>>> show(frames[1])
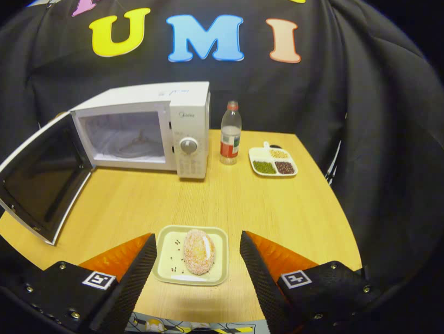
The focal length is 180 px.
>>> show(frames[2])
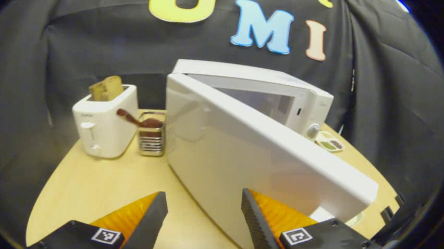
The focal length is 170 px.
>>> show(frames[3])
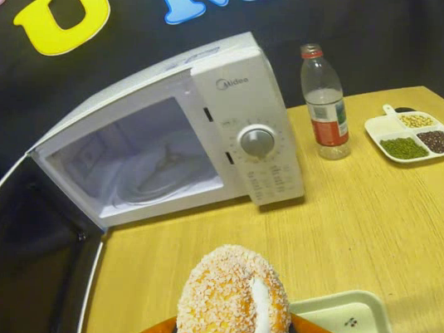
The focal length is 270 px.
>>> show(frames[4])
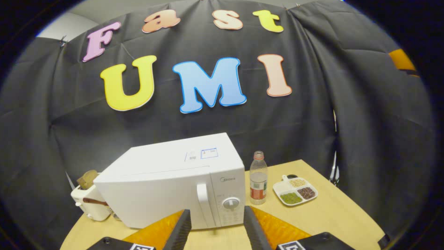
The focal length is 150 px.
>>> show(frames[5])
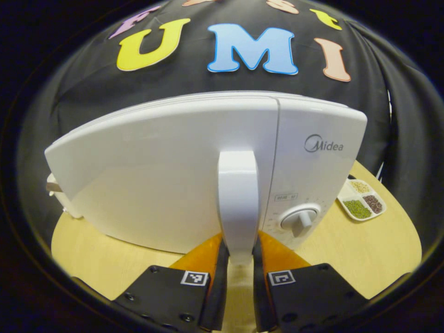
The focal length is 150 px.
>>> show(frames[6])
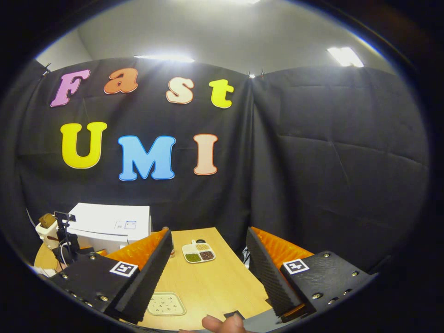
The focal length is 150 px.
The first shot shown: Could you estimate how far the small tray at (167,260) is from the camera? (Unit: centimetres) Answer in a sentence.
The small tray at (167,260) sits 28.5 cm from the camera.
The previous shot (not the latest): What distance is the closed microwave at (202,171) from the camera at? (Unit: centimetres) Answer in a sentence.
The closed microwave at (202,171) lies at roughly 9.6 cm from the camera.
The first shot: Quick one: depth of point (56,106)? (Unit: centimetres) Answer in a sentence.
The scene depth at point (56,106) is 58.5 cm.
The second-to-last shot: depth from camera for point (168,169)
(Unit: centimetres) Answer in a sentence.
The photo places point (168,169) at a depth of 9.9 cm.
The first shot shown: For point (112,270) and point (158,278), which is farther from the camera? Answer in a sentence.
Of point (112,270) and point (158,278), the camera is farther from point (158,278).
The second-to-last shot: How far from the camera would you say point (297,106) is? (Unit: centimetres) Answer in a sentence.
The depth of point (297,106) is 6.8 cm.
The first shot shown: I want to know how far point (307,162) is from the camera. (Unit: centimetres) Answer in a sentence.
The camera is separated from point (307,162) by 60.5 cm.
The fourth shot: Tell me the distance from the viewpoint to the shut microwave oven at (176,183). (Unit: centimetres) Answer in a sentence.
Seen from the camera, the shut microwave oven at (176,183) lies at a depth of 30.9 cm.
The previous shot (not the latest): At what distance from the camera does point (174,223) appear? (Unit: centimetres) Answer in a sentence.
Point (174,223) appears at a camera distance of 13.9 cm.
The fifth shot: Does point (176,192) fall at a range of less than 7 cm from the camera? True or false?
false
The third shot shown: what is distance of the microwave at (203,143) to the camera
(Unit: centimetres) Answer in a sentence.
The microwave at (203,143) has a depth from the camera of 35.4 cm.
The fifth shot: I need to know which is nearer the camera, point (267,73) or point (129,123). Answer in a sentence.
Between point (267,73) and point (129,123), the lens is nearest to point (129,123).
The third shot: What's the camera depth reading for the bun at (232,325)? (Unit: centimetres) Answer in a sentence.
Measured from the camera, the bun at (232,325) is 9.1 cm away.
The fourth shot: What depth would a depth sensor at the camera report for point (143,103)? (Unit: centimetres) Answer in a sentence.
The photo places point (143,103) at a depth of 72.9 cm.
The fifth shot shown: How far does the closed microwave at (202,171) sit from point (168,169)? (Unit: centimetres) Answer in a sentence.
Taking depth into account, point (168,169) and the closed microwave at (202,171) are 2.5 cm apart.
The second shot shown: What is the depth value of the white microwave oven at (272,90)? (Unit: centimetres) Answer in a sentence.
The white microwave oven at (272,90) lies at roughly 37.5 cm from the camera.
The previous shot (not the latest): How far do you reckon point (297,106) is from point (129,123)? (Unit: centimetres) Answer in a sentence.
Between point (297,106) and point (129,123), the distance is 10.3 cm.
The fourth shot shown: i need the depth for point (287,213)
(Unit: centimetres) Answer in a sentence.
The range from the camera to point (287,213) is 38.4 cm.
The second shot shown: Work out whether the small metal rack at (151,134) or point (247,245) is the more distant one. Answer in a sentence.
Between the small metal rack at (151,134) and point (247,245), the object deeper in the scene is the small metal rack at (151,134).
